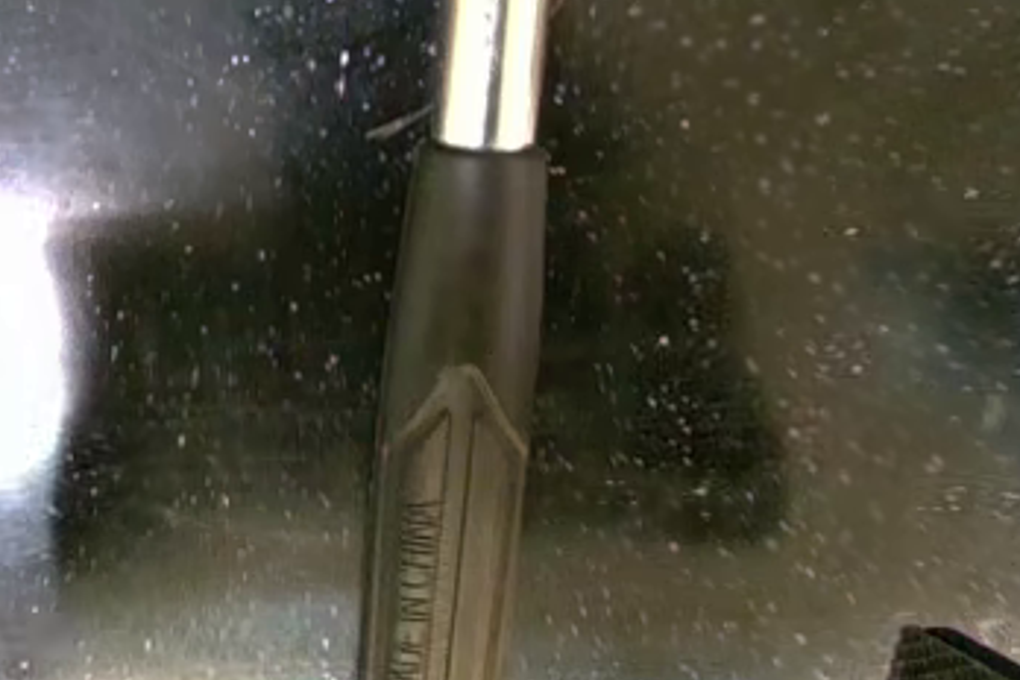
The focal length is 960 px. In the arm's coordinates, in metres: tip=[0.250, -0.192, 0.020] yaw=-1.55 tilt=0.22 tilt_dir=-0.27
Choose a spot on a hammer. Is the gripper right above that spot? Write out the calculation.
Hammer: at (455, 476)
Spot straight below the gripper: (446, 642)
Offset right in the image ≈ 0.000 m
Offset up in the image ≈ 0.018 m
Image right, in the arm's axes = (cos(yaw), sin(yaw)) = (cos(-1.55), sin(-1.55)) = (0.021, -1.000)
Image up, in the arm's axes = (-sin(yaw), cos(yaw)) = (1.000, 0.021)
Move = offset right * image right + offset up * image up = 0.000 * (0.021, -1.000) + 0.018 * (1.000, 0.021) = (0.018, 0.000) m
Goal = tip + move = (0.250, -0.192) + (0.018, 0.000) = (0.268, -0.192) m
Distance to move = sqrt(0.018^2 + 0.000^2) = 0.018 m
Lined up (within 0.02 m)? 0.018 < 0.02, so yes
